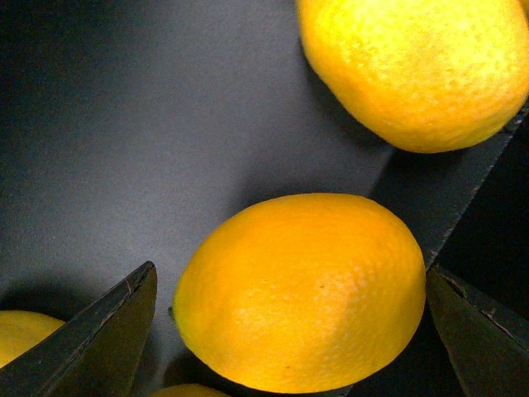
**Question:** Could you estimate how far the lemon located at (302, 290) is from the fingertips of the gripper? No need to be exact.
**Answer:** About 14 mm.

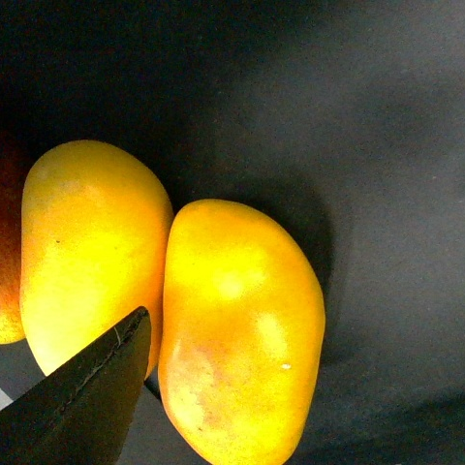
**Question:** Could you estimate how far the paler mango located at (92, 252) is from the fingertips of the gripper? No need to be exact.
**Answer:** About 74 mm.

